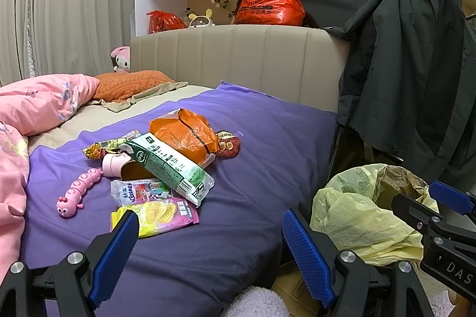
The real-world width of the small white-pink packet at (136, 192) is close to 0.04 m.
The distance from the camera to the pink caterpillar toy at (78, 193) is 0.36 m.
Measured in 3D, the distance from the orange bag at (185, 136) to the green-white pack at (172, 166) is 0.09 m.
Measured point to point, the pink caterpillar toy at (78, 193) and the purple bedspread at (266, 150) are 0.41 m apart.
